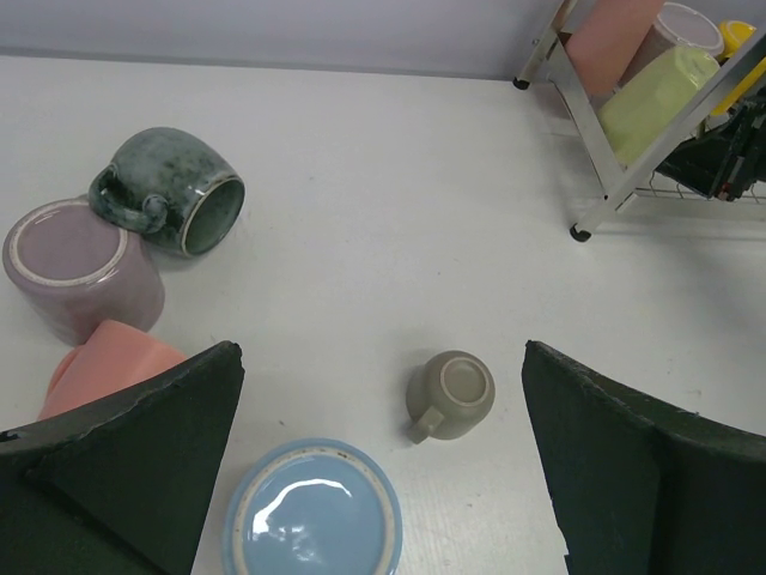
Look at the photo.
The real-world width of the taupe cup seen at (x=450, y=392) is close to 7.3 centimeters.
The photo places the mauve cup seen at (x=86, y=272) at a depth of 30.6 centimeters.
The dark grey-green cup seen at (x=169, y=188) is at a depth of 34.7 centimeters.
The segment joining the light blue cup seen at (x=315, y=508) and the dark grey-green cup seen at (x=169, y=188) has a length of 24.7 centimeters.
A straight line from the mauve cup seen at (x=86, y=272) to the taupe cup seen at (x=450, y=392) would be 26.6 centimeters long.
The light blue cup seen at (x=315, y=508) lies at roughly 26.6 centimeters from the camera.
